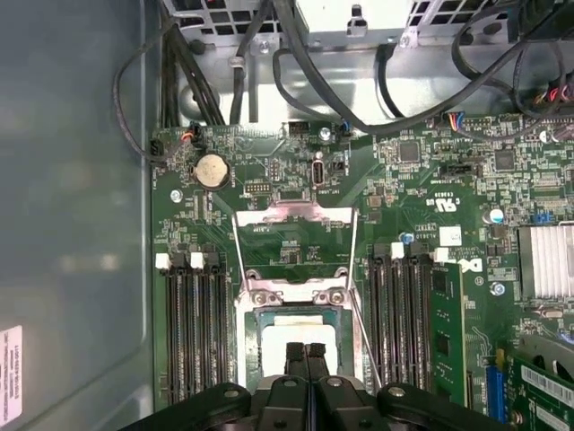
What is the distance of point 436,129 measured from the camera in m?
0.220

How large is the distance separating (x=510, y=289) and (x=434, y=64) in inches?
5.98

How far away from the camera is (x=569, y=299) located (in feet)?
0.688

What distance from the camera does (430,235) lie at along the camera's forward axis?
21.6cm

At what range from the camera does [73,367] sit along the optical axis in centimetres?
14.6

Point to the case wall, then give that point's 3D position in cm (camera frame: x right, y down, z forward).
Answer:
(73, 225), at (-8.9, 0.3, 14.9)

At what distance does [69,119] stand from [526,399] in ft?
0.830

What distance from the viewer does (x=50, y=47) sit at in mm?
135

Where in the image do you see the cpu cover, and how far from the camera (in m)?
[295, 216], 0.218 m

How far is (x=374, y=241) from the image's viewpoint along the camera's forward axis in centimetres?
21.7

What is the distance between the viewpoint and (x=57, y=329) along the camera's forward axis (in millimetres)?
138

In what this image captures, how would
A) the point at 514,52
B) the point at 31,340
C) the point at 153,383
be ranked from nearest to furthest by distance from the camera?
the point at 31,340, the point at 514,52, the point at 153,383

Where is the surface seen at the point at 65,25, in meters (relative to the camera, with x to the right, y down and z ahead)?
(-0.091, -0.080, 0.146)

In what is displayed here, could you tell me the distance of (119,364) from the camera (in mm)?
184

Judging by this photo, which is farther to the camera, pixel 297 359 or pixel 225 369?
pixel 225 369

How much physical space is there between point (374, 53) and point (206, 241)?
0.166m

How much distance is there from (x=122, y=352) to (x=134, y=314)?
0.022 metres

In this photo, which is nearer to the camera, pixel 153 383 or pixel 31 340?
pixel 31 340

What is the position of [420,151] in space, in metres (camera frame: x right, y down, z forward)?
(0.084, -0.042, 0.219)
